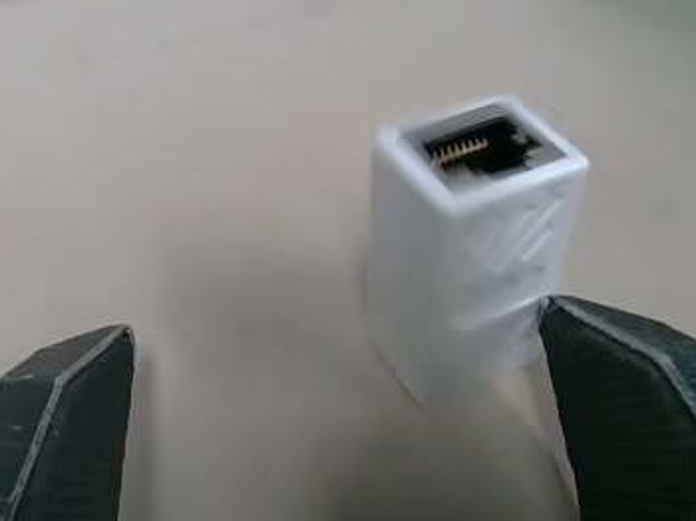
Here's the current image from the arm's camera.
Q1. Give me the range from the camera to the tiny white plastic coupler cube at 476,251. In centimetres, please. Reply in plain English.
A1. 9.2 cm.

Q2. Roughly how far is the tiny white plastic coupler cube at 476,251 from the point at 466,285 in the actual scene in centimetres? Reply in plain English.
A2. 0.5 cm or so.

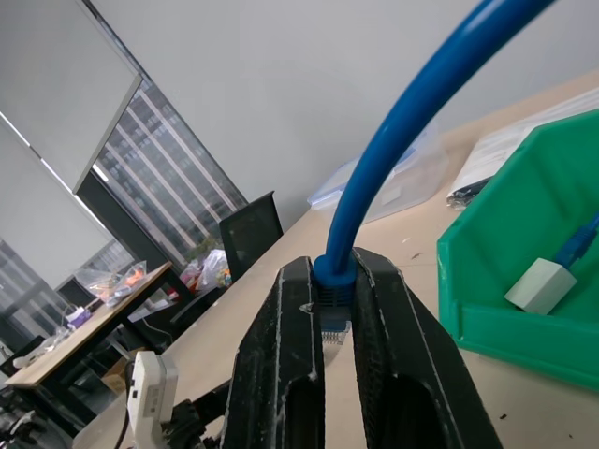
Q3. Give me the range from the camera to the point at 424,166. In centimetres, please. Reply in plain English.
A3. 48.8 cm.

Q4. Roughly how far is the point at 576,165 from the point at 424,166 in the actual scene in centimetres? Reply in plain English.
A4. 24.1 cm or so.

